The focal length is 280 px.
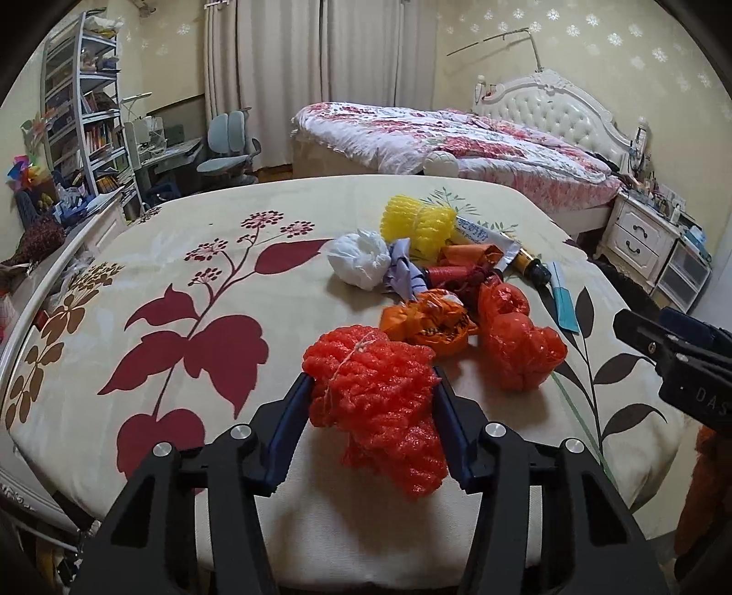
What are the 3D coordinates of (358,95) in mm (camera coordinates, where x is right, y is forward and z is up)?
(-99, 2351, 2239)

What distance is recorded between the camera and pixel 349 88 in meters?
2.255

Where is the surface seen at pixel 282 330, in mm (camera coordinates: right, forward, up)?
(-61, 196, -16)

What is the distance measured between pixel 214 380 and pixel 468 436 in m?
0.159

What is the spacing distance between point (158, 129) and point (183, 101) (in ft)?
1.242

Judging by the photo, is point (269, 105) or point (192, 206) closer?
point (192, 206)

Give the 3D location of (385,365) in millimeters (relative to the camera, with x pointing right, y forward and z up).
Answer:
(6, 99, -21)

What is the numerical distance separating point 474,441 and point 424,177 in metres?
0.488

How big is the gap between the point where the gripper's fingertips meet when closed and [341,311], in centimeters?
8.8

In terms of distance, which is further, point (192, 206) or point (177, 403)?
point (192, 206)

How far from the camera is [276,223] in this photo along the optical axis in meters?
0.323

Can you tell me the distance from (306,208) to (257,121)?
8.664ft

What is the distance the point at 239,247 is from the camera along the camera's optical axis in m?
0.282

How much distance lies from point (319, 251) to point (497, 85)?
3122mm

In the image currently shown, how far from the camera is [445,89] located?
8.519 ft

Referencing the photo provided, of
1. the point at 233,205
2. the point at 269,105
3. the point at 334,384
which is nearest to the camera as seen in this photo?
the point at 334,384

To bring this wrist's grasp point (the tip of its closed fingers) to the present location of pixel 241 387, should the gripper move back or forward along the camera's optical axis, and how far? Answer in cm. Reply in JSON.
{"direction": "forward", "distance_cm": 2.9}

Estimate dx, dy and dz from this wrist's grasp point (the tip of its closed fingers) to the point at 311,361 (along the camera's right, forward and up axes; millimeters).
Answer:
(-22, -23, 14)

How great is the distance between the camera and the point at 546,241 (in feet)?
1.029

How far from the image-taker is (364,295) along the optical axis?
22.4cm

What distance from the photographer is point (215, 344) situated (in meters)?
0.184

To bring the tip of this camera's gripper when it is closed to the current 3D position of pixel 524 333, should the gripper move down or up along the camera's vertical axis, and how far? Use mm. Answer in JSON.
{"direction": "up", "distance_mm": 21}

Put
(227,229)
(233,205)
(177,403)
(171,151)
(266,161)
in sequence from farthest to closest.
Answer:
(266,161) → (171,151) → (233,205) → (227,229) → (177,403)

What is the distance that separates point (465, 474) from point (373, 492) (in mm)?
78

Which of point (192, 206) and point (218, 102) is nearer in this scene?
point (192, 206)

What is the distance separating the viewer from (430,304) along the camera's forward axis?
0.515 ft

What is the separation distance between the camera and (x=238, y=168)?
1.976 metres
